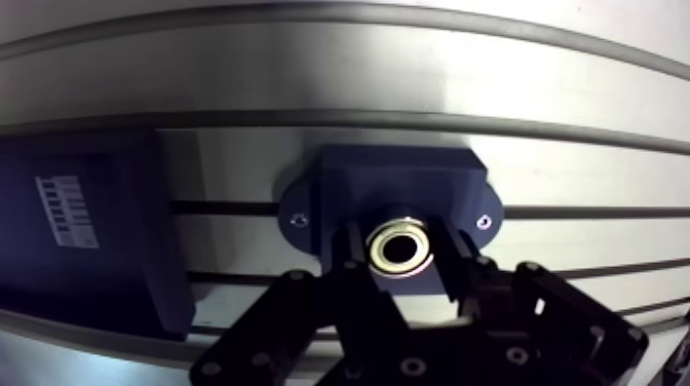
### Does the spot at pixel (656, 141) appear closer to the camera than the spot at pixel (587, 271) in this picture? Reply YES or NO.
YES

### How far away from the viewer does the spot at pixel (214, 115) sit? Answer in a sentence.
The z-distance from the camera to the spot at pixel (214, 115) is 7.3 in.

### How far is the spot at pixel (142, 149) away from the spot at pixel (471, 58)? Answer in a sentence.
The 3D distance between the spot at pixel (142, 149) and the spot at pixel (471, 58) comes to 6.3 in.

### distance from camera to the spot at pixel (43, 172)? Answer in a sentence.
In camera coordinates, the spot at pixel (43, 172) has a depth of 7.4 in.

### Estimate the camera's range to the spot at pixel (462, 234). Answer in a sentence.
Measured from the camera, the spot at pixel (462, 234) is 6.5 in away.

### Report the depth value at the spot at pixel (142, 149). Answer in a sentence.
Measured from the camera, the spot at pixel (142, 149) is 6.6 in away.

### How much distance separates the camera from the spot at pixel (471, 58)? Answer in a sentence.
The depth at the spot at pixel (471, 58) is 6.5 in.

